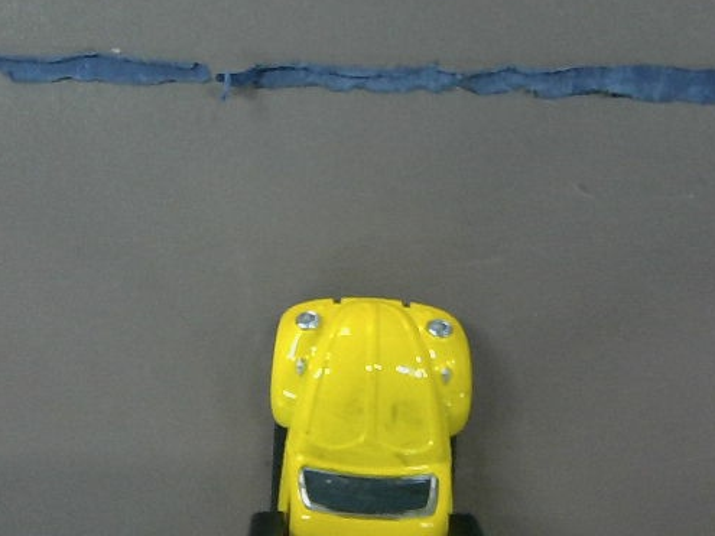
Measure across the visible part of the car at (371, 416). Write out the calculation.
True size ≈ 4.4 cm
Edges: (272, 416), (470, 416)
Apparent size = 470 - 272 = 198 px
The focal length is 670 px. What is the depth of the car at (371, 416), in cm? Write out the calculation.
Depth = focal length * true size / apparent size = 670 * 4.4 / 198 = 14.9 cm
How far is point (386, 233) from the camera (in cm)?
17.8
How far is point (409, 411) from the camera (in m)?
0.14
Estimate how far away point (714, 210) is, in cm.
17.3
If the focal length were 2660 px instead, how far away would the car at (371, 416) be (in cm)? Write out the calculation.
Depth = focal length * true size / apparent size = 2660 * 4.4 / 198 = 59.1 cm
